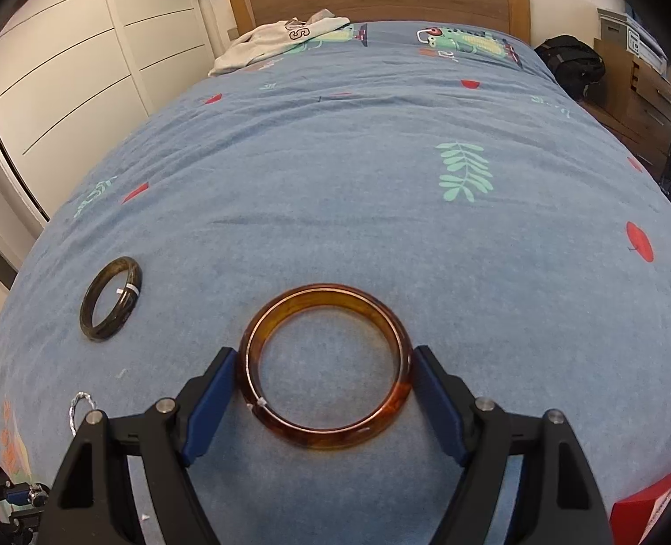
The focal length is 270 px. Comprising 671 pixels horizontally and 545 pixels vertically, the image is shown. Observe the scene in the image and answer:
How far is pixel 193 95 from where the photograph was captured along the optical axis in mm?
616

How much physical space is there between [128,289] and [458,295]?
0.208m

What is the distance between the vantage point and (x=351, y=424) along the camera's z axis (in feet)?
0.308

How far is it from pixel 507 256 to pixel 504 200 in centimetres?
5.9

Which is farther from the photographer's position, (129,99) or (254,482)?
(129,99)

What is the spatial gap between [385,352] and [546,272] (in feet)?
0.369

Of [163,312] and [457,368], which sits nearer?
[457,368]

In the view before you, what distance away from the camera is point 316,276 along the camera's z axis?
14.4 centimetres

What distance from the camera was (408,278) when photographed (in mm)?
137

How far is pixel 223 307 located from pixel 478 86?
0.519 meters

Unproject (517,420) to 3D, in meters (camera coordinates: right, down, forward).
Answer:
(0.059, 0.046, 0.062)

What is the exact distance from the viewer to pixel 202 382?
8.3 centimetres

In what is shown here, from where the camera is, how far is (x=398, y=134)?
237mm

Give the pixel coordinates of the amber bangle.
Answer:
(326, 368)

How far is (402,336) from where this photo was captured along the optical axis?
0.366 feet

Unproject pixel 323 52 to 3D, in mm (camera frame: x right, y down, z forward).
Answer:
(-31, -713, 664)

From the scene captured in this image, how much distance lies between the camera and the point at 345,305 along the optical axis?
0.424 ft

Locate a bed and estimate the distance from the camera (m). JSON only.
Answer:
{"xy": [373, 178], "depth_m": 0.193}

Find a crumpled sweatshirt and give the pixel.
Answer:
[280,34]
